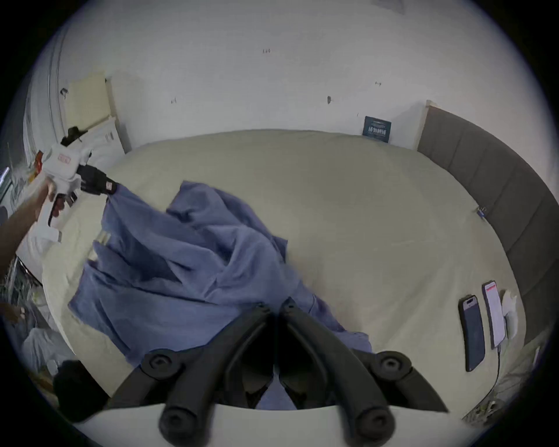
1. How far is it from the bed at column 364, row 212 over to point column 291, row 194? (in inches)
Approximately 6.5 inches.
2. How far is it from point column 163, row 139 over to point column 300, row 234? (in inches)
Approximately 51.5 inches.
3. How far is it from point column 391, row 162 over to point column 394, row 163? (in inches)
Approximately 0.6 inches.
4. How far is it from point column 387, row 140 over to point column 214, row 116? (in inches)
Approximately 42.6 inches.
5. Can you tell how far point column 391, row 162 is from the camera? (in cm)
Approximately 51.3 centimetres.
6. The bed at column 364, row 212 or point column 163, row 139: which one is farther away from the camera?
Point column 163, row 139.
